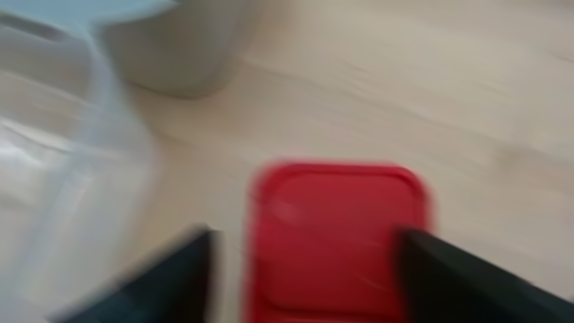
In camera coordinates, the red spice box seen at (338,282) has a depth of 11.3 centimetres.
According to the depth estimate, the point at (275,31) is 21.6 centimetres from the camera.
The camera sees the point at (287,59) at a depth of 21.2 centimetres.
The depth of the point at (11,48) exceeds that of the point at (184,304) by 13.9 centimetres.
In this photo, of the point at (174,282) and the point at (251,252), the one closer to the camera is the point at (174,282).
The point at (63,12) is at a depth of 22.4 centimetres.
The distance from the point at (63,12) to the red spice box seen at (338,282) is 20.5 centimetres.
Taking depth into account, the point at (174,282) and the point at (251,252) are 4.5 centimetres apart.
